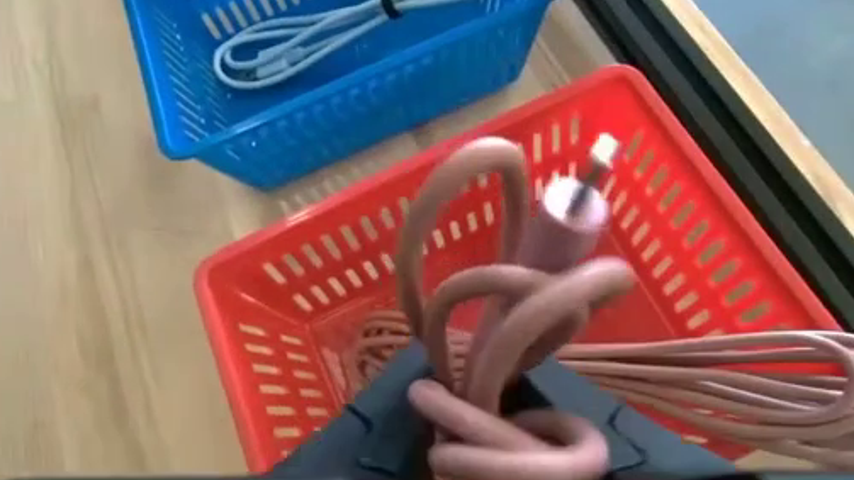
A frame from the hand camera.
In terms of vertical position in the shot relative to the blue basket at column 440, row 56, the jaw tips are further down.
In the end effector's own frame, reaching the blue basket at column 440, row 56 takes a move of 0.00 metres left, 0.06 metres up and 0.11 metres forward.
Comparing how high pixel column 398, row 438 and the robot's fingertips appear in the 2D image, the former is lower.
